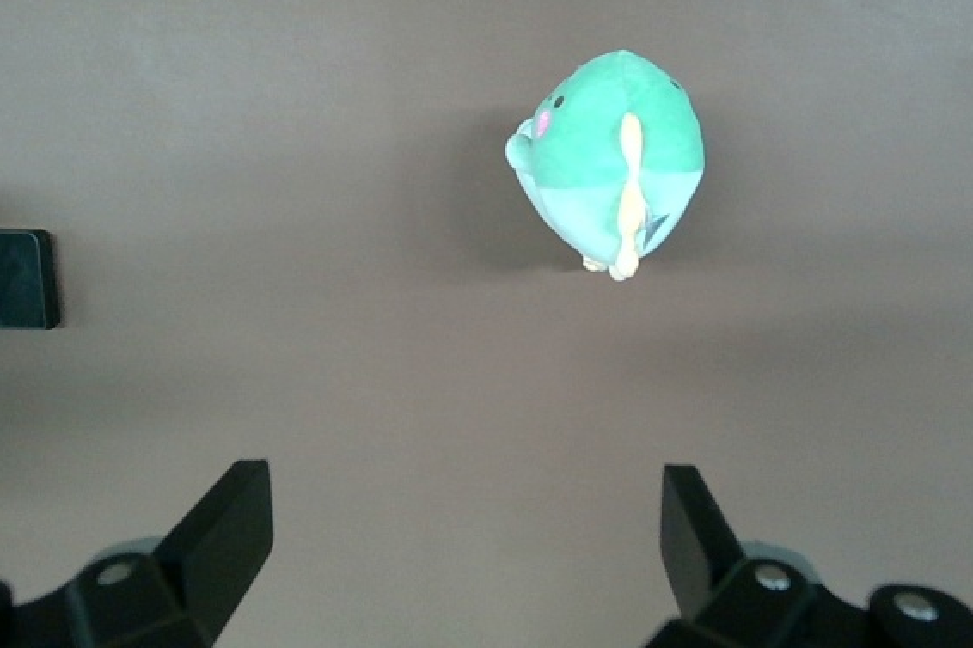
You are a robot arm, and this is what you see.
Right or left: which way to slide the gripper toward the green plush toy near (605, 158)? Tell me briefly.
From what I can see, right.
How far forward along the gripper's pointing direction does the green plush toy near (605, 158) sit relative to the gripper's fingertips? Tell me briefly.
Around 21.4 centimeters to go.
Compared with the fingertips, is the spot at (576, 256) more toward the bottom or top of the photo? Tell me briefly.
The spot at (576, 256) is closer to the top edge than the fingertips.
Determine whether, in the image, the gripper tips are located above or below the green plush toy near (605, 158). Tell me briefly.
In the image, the gripper tips are below the green plush toy near (605, 158).
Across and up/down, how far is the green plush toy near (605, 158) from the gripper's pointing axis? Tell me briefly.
Move 6.2 centimeters to the right and 7.9 centimeters up.
